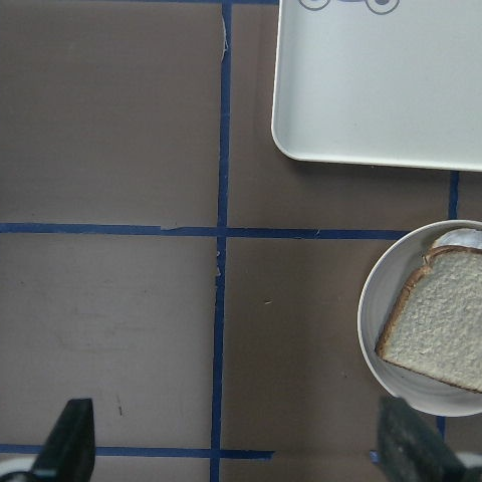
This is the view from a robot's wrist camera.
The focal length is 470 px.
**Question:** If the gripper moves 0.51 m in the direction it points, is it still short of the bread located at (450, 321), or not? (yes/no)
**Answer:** no

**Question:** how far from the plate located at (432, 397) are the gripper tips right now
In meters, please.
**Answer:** 0.41 m

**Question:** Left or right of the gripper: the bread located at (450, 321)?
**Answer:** right

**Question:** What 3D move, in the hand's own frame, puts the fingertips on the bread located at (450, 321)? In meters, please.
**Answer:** 0.24 m right / 0.05 m down / 0.29 m forward

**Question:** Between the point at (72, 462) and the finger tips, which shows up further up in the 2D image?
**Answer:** the finger tips

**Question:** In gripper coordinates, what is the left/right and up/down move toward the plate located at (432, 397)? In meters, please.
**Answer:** 0.23 m right / 0.14 m down

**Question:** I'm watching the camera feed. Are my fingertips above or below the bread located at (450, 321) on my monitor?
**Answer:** below

